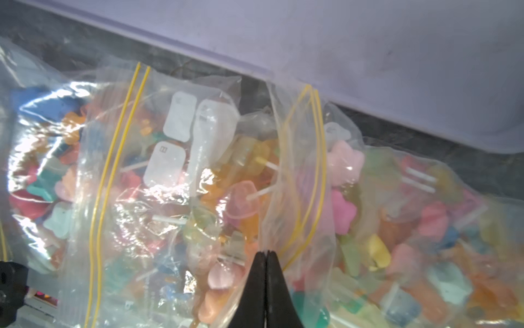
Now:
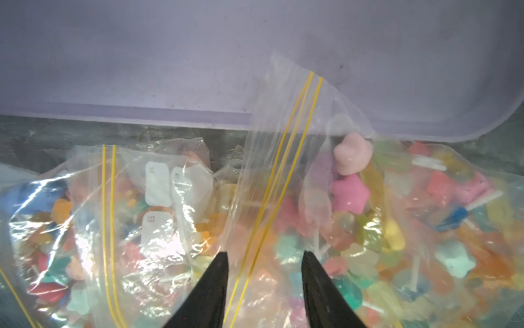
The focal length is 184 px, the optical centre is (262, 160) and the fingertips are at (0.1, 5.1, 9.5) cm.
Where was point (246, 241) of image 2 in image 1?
[253, 201]
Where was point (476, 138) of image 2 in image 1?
[514, 155]
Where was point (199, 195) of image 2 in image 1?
[220, 135]
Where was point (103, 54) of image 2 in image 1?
out of view
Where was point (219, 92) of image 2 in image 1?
[264, 47]
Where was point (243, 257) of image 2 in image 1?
[245, 218]
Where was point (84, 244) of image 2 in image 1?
[85, 162]
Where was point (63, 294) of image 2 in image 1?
[44, 209]
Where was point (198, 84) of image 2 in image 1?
[245, 32]
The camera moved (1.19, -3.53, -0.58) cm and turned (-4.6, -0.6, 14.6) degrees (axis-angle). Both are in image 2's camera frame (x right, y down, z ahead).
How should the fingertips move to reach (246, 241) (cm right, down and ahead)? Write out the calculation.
Same point in image 1: (253, 201)
Lens distortion: small
Without the rotation = (253, 201) rotated by (4.6, 0.6, -14.6) degrees = (264, 187)
Shift in y = 187 - 241 = -54 px
Pixels from centre = 187 - 160 = 27 px
Depth = (focal length * move down - pixels from centre * move ahead) / shift = (184 * (-3.53) - 27 * (-0.58)) / (-54) = (-649.52 - (-15.66)) / (-54) = -633.86 / (-54) = 11.7 cm
Right of the camera ~ -1.0 cm
Down from the camera ~ 4.8 cm
Offset = (right, down, depth) - fingertips = (-1.0, 4.8, 11.7) - (0.1, 5.1, 9.5) = (-1.1, -0.3, 2.2) cm
Would the fingertips close on that exact spot? no
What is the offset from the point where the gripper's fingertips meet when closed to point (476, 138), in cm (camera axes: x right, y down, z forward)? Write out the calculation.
Same point in image 1: (514, 155)
Lens distortion: small
Without the rotation = (514, 155) rotated by (4.6, 0.6, -14.6) degrees = (513, 74)
Shift in y = 74 - 138 = -64 px
Pixels from centre = 74 - 160 = -86 px
Depth = (focal length * move down - pixels from centre * move ahead) / shift = (184 * (-3.53) - (-86) * (-0.58)) / (-64) = (-649.52 - 49.88) / (-64) = -699.4 / (-64) = 10.9 cm
Right of the camera ~ 12.8 cm
Down from the camera ~ -1.2 cm
Offset = (right, down, depth) - fingertips = (12.8, -1.2, 10.9) - (0.1, 5.1, 9.5) = (12.7, -6.3, 1.4) cm
Would the fingertips close on that exact spot? no
